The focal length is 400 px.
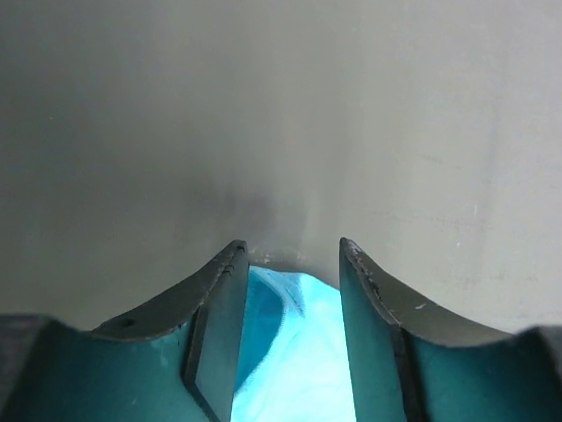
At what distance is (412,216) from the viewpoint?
208 mm

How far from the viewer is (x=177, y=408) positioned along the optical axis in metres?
0.070

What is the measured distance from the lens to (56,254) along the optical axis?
0.137 meters

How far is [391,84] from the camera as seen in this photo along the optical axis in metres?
0.192

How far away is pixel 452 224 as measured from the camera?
8.78 inches

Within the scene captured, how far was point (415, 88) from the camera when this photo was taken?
0.199 meters

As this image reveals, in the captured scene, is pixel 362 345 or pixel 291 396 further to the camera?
pixel 291 396

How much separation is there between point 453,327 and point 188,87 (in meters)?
0.123

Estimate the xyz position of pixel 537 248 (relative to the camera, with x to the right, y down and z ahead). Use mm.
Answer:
(173, 25, 264)

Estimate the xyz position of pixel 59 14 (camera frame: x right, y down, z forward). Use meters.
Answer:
(-0.072, -0.064, 0.128)

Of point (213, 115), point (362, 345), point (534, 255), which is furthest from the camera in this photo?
point (534, 255)

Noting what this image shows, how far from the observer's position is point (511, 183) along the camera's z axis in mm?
243

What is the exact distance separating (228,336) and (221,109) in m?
0.087

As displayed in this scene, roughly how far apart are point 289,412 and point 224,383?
0.289 feet

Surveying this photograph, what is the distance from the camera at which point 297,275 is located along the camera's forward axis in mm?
178

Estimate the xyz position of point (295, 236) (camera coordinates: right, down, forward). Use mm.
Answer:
(7, 11, 178)

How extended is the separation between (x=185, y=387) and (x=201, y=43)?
0.123 metres

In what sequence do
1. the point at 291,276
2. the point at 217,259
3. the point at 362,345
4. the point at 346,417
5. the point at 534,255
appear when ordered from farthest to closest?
the point at 534,255 → the point at 346,417 → the point at 291,276 → the point at 217,259 → the point at 362,345

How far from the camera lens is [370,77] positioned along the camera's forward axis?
18.6 centimetres

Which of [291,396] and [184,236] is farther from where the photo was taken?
[291,396]

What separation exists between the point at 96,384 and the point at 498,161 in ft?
0.811

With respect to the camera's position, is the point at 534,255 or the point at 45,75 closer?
the point at 45,75

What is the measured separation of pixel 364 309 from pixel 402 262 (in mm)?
120
